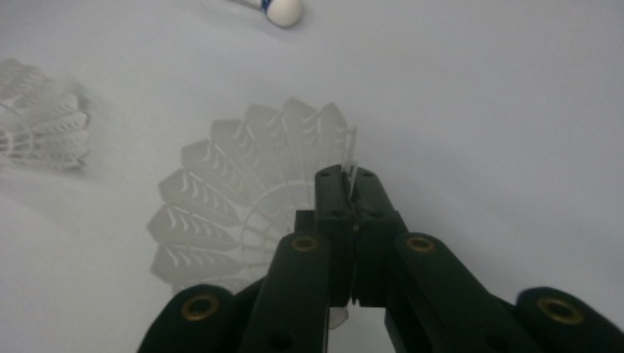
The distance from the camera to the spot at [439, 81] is 22.2 cm.
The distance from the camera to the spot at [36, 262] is 18.2 cm.
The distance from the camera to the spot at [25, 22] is 23.9 cm.
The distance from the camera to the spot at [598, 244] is 18.5 cm.
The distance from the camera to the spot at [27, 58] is 22.9 cm.
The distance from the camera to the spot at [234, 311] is 6.1 cm.
